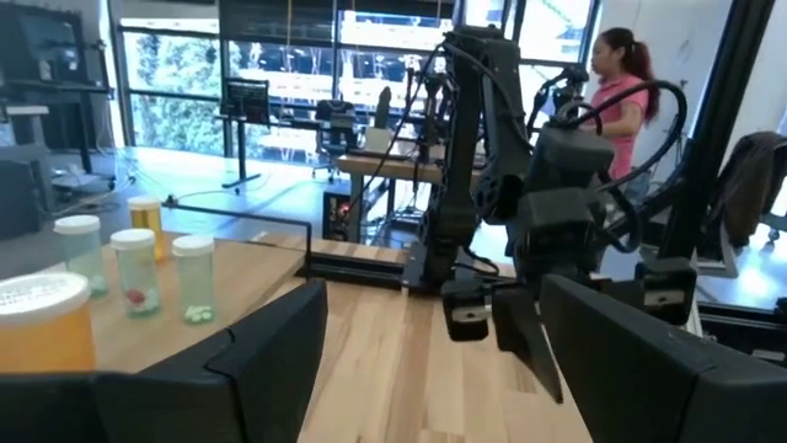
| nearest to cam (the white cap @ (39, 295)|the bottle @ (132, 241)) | The white cap. |
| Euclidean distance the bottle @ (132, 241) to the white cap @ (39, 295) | 0.093 m. |
